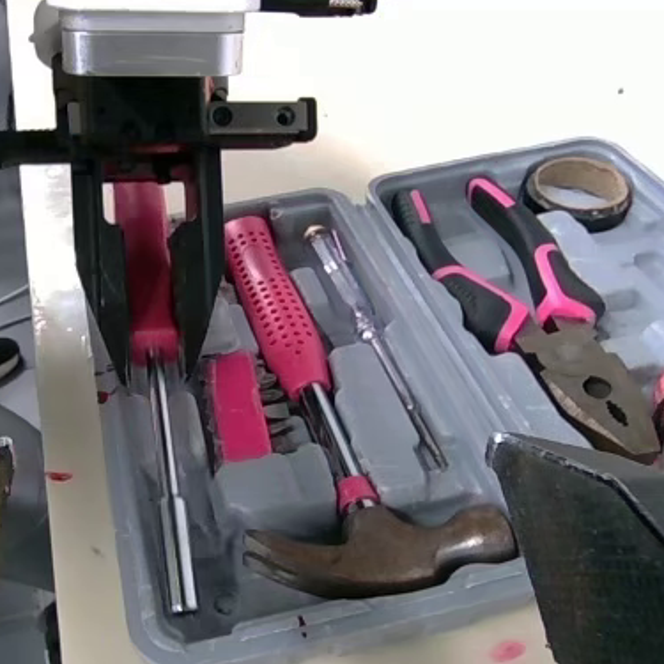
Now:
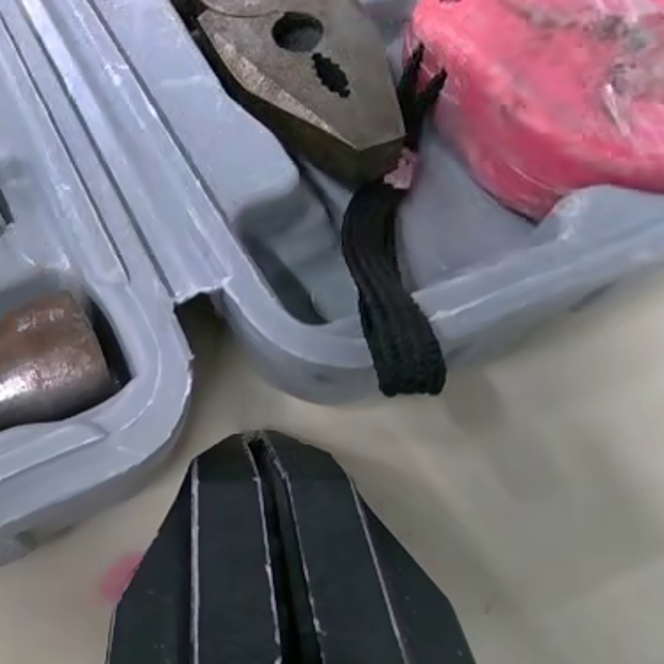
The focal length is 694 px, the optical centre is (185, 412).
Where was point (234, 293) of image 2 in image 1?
hidden
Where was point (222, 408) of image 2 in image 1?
hidden
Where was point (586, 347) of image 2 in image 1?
out of view
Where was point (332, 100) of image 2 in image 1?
[618, 426]
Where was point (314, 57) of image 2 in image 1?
[607, 402]
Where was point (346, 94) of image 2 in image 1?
[626, 424]
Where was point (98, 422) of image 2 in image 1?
[518, 566]
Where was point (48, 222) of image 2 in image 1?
[475, 469]
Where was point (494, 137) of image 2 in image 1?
out of view
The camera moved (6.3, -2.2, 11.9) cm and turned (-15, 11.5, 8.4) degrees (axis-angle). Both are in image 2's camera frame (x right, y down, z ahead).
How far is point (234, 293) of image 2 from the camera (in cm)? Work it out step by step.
Same point in image 1: hidden, so can't triangulate
Depth ≈ 9.1 cm
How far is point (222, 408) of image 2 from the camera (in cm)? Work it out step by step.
Same point in image 1: hidden, so can't triangulate
Depth ≈ 10.2 cm
